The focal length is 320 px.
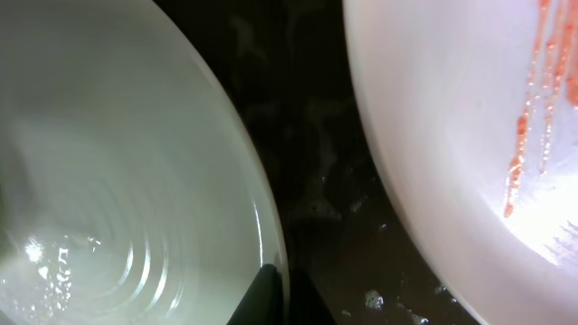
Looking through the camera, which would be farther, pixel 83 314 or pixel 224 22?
pixel 83 314

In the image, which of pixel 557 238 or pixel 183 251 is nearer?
pixel 557 238

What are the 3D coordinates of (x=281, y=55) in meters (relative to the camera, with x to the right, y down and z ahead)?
(-0.002, -0.028, 0.085)

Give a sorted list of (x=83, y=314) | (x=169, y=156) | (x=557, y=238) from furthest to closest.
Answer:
(x=83, y=314)
(x=169, y=156)
(x=557, y=238)

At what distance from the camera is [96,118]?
0.10 m

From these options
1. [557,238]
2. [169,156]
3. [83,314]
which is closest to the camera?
[557,238]

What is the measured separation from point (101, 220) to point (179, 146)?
0.05 meters

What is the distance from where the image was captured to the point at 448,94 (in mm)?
69

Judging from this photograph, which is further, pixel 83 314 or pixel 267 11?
pixel 83 314

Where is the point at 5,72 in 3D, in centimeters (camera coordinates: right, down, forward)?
(-9.7, -3.1, 10.7)

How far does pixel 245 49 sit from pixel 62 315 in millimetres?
131

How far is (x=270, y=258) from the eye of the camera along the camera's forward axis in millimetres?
98

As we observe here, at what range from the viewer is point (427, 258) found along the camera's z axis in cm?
8.9

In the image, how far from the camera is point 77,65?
0.10 m

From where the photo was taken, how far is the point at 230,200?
0.10m

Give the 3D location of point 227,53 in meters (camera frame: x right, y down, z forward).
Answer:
(-0.017, -0.030, 0.089)

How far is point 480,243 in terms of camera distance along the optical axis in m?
0.08

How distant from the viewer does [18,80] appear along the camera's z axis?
4.20 inches

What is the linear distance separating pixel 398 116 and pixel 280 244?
50mm

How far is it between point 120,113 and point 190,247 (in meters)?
0.05

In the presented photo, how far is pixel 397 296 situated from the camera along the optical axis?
0.309ft

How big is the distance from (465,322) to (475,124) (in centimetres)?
5.9

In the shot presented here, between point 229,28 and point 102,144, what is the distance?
59 mm
